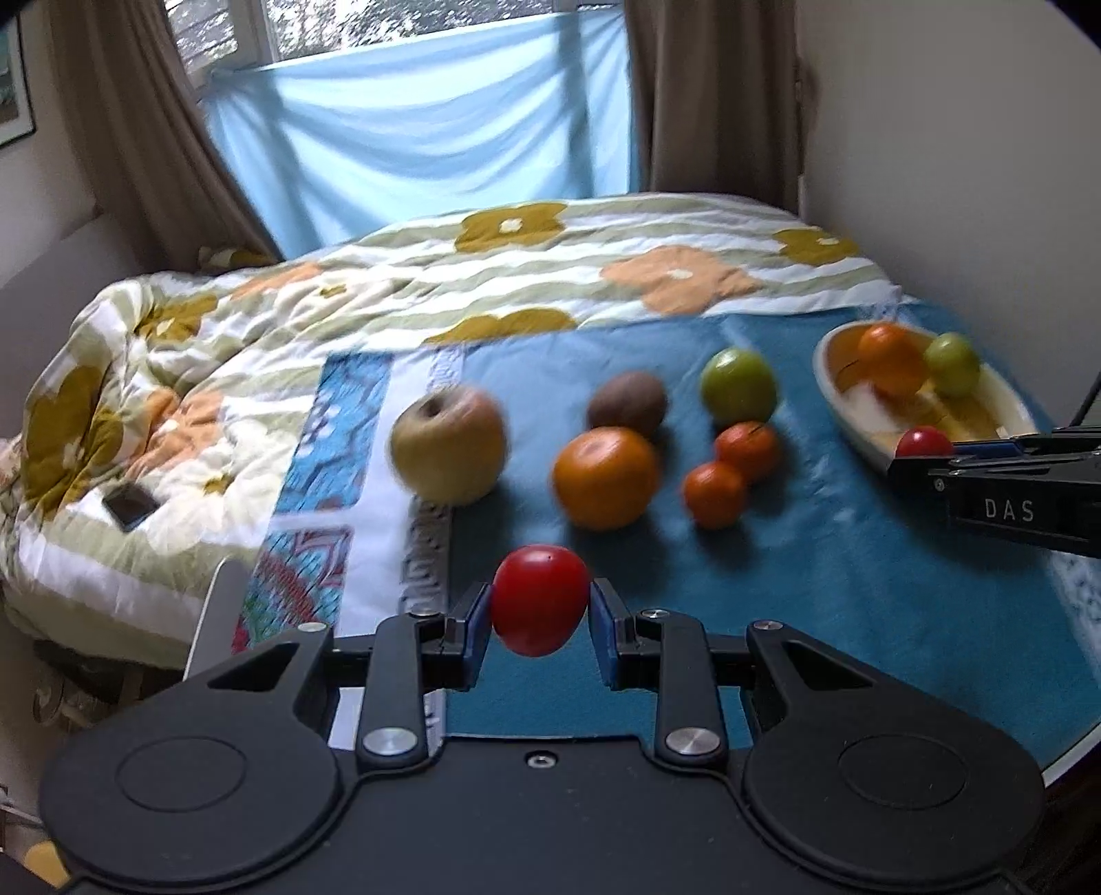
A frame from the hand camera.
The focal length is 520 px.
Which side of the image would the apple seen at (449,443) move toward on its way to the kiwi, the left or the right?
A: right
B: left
A
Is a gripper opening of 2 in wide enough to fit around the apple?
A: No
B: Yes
A
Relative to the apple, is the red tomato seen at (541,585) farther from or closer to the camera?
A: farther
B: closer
B
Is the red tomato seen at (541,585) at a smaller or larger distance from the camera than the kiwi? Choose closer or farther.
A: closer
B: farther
A
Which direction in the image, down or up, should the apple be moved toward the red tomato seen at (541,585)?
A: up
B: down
B
